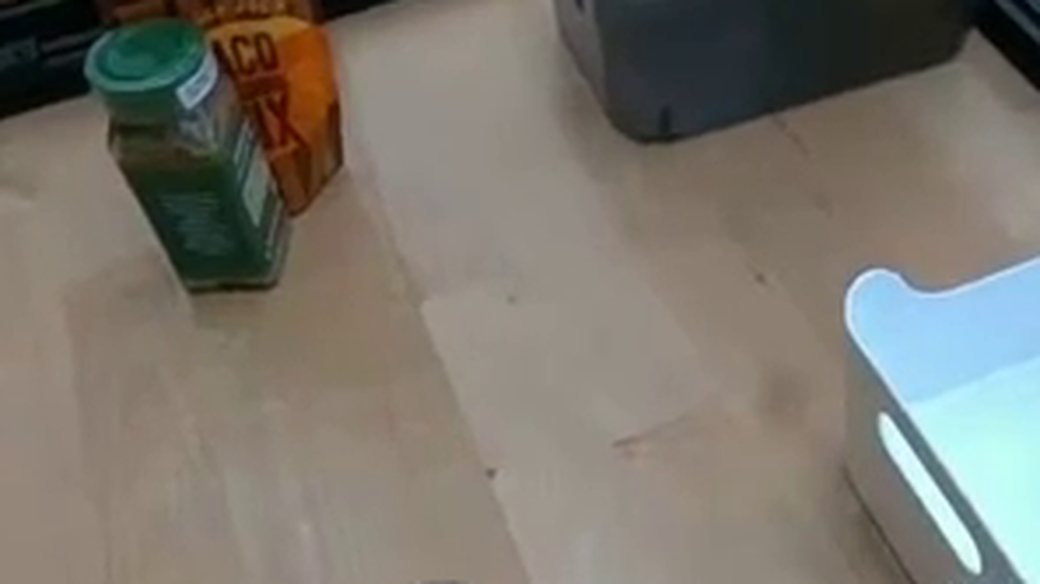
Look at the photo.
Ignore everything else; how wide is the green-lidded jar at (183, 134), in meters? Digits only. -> 0.050
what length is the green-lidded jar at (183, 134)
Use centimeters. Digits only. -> 11.0
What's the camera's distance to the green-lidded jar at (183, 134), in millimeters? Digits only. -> 415
